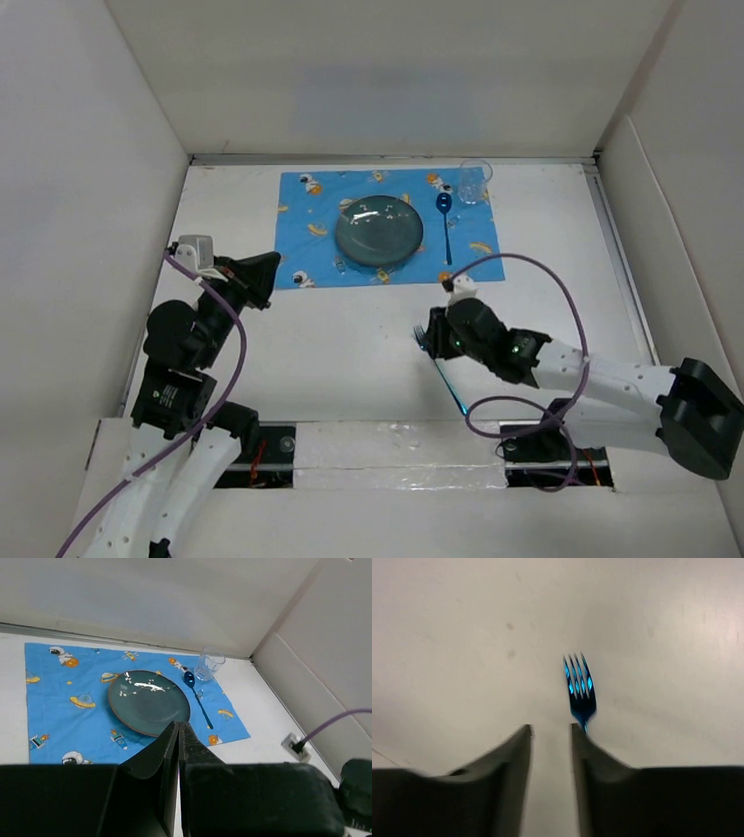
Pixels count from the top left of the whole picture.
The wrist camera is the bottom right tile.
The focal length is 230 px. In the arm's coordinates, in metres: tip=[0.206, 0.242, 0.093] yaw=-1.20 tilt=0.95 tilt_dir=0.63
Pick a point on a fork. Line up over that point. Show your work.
Fork: at (577, 692)
Going straight down, the gripper lands at: (577, 722)
Offset right in the image ≈ 0.001 m
Offset up in the image ≈ 0.027 m
Image right, in the arm's axes = (cos(yaw), sin(yaw)) = (cos(-1.20), sin(-1.20)) = (0.362, -0.932)
Image up, in the arm's axes = (-sin(yaw), cos(yaw)) = (0.932, 0.362)
Move = offset right * image right + offset up * image up = 0.001 * (0.362, -0.932) + 0.027 * (0.932, 0.362) = (0.026, 0.009) m
New position = tip + move = (0.206, 0.242) + (0.026, 0.009) = (0.232, 0.251) m
Distance to move = sqrt(0.026^2 + 0.009^2) = 0.028 m
Already lined up (within 0.02 m)? 0.028 >= 0.02, so no
